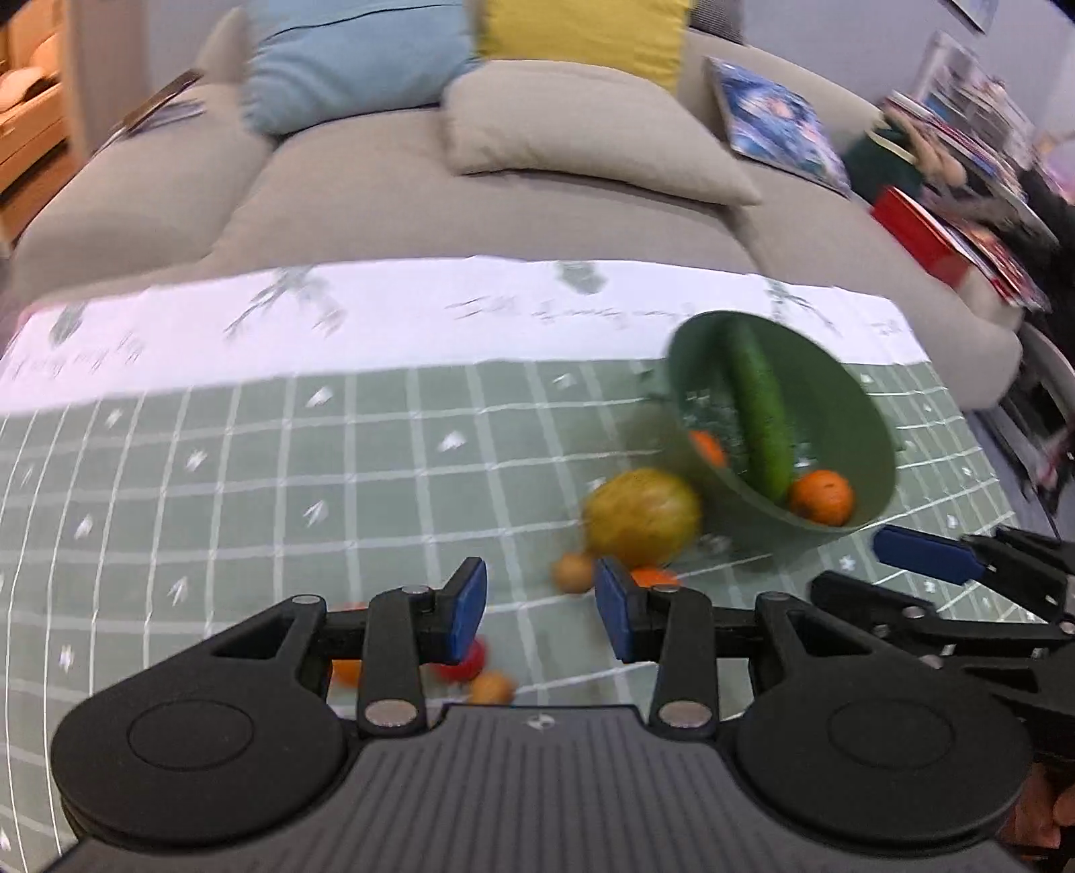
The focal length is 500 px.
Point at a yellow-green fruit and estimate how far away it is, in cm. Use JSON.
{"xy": [639, 520], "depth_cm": 27.2}
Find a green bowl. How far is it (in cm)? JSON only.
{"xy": [845, 428], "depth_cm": 36.4}
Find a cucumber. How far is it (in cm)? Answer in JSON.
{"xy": [759, 404], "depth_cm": 34.1}
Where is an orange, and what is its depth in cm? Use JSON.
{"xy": [823, 495], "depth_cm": 31.2}
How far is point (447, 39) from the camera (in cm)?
68.4
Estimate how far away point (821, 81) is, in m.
0.981
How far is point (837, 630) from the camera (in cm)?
7.8
